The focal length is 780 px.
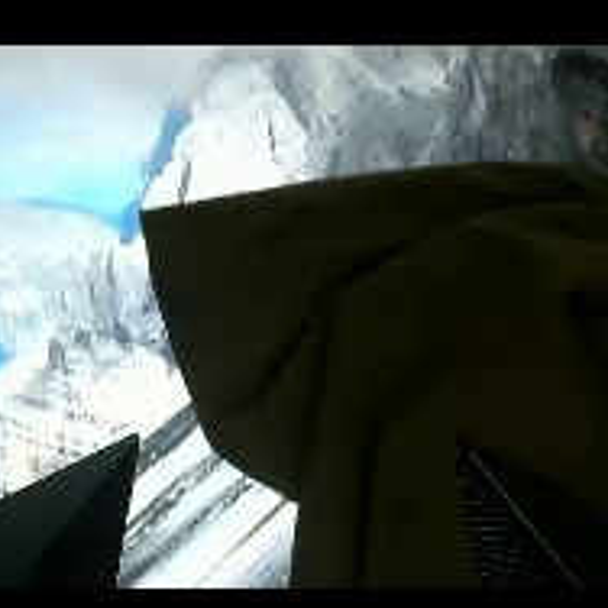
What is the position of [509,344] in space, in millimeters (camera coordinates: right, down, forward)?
(112, 22, 426)

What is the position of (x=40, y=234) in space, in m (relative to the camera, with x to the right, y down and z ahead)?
(-0.172, -0.046, 0.504)

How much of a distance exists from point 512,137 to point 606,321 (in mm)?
158

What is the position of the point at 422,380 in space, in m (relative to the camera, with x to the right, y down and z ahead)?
(0.064, 0.041, 0.424)

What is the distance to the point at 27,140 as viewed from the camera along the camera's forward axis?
1.716ft

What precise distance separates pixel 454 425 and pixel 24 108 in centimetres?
35.6

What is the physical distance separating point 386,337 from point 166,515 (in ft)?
0.549

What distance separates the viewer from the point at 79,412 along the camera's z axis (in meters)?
0.472

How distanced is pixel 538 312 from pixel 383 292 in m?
0.085

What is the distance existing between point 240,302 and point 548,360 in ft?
0.561

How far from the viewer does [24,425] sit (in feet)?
1.537

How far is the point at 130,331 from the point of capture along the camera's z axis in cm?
48.7

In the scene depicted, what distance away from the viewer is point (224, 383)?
427 millimetres

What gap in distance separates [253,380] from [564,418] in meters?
0.167

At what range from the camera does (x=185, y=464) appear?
46.3cm

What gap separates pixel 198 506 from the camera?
1.494 ft

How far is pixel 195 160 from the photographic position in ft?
1.717

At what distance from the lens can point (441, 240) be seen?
44.9 cm
